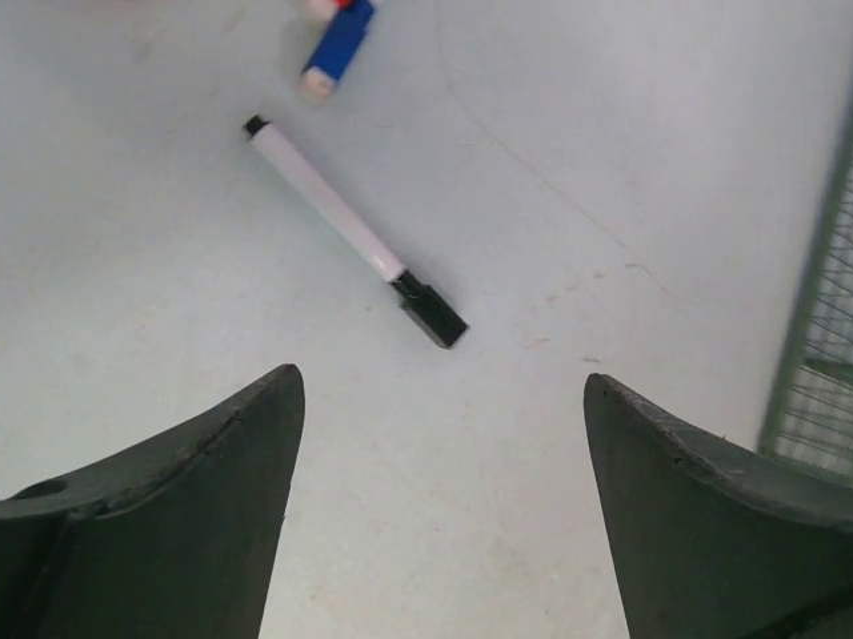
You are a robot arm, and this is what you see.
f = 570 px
the marker near (425, 306) left-right offset from the gripper axis - Left by 0.6 cm.
the marker near (425, 306) approach depth from fingertips - 5.7 cm.
